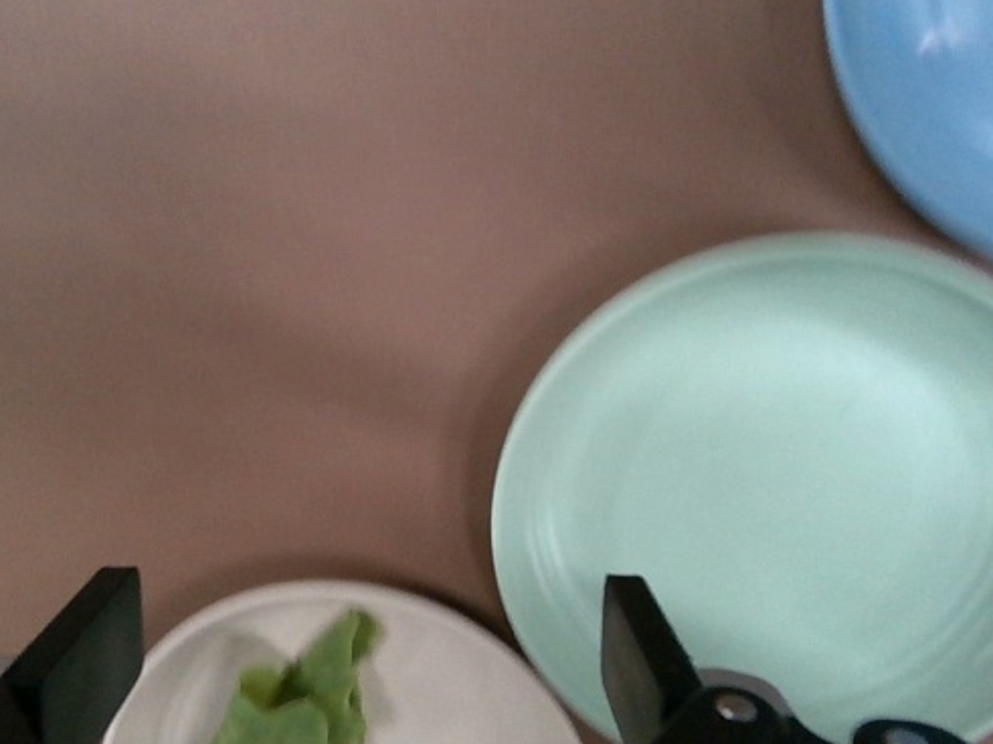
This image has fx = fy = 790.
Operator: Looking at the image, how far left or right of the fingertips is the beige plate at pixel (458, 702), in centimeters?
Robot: I'd say 2.4 centimeters to the right.
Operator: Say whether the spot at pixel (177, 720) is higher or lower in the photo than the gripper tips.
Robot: The spot at pixel (177, 720) is lower in the photo.
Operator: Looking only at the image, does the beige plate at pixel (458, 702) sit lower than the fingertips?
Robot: Yes.
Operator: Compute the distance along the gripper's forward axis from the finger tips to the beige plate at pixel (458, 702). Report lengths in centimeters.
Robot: 13.6 centimeters along the approach axis.
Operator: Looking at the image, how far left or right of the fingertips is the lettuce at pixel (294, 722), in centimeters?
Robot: Around 4.0 centimeters to the left.
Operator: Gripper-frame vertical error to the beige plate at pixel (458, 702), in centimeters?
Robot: It's 10.3 centimeters down in the gripper's frame.
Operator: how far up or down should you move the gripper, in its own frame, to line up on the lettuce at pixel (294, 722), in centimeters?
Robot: You'd move 11.0 centimeters down.
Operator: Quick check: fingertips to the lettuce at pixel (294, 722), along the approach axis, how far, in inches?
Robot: That'd be 5.2 inches.
